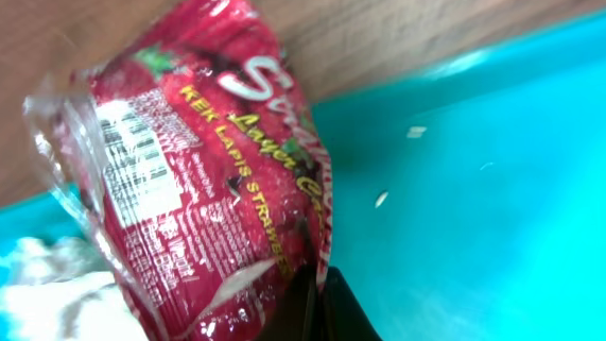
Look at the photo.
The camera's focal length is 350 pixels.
Query: whats the distance to the red crinkled snack wrapper at (192, 158) from the gripper fingers
A: 0.6 in B: 1.1 in C: 0.3 in D: 2.1 in
Result: D
Query: How far to the left or right of where the gripper is pointing is the crumpled white tissue at (42, 302)?
A: right: 5.2 in B: left: 5.2 in
Result: B
Query: How far up or down in the gripper frame must the TCP shift to be aligned with the crumpled white tissue at (42, 302)?
A: down: 2.4 in B: up: 2.4 in
Result: A
Query: Project the fingertip-to-crumpled white tissue at (42, 302) vector onto the approach axis: how long is it?
A: 1.8 in B: 2.6 in C: 3.7 in
Result: A
